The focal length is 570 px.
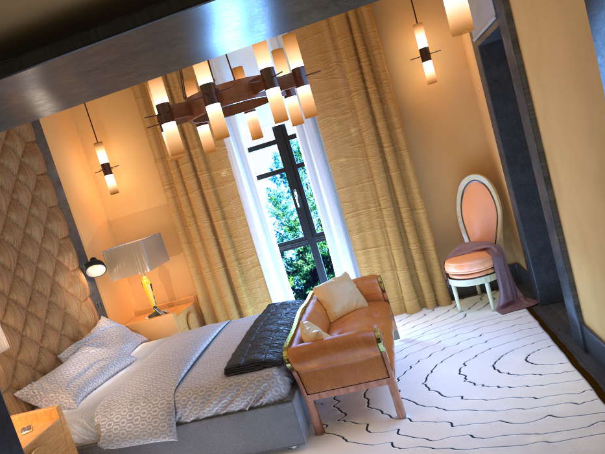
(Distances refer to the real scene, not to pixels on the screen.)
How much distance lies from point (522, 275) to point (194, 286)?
3.19m

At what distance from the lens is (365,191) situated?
5512 millimetres

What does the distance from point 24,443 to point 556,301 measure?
13.2ft

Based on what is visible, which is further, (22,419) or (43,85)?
(22,419)

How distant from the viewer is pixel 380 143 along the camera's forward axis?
5.42m

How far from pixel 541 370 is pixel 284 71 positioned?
260 centimetres

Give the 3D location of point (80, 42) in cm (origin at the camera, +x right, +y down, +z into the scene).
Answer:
(-56, -46, 145)

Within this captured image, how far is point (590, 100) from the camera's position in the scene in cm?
261

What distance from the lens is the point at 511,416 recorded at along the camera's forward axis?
3190 millimetres

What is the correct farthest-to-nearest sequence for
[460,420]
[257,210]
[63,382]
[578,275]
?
[257,210] → [63,382] → [578,275] → [460,420]

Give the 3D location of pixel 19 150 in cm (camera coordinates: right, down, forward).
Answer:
(-236, -64, 478)

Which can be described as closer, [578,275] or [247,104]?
[578,275]

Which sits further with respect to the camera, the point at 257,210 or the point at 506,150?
the point at 257,210

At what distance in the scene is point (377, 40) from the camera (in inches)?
206

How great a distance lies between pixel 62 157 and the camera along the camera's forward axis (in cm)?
555

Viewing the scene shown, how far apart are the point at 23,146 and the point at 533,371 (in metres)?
4.33

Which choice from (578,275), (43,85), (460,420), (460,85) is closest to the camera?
(43,85)

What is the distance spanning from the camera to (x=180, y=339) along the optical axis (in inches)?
180

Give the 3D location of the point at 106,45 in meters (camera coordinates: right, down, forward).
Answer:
(-0.50, -0.47, 1.49)

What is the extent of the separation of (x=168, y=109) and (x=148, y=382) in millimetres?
1800

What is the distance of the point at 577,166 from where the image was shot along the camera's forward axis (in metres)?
3.02

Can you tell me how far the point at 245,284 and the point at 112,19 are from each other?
4367 mm

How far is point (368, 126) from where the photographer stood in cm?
533
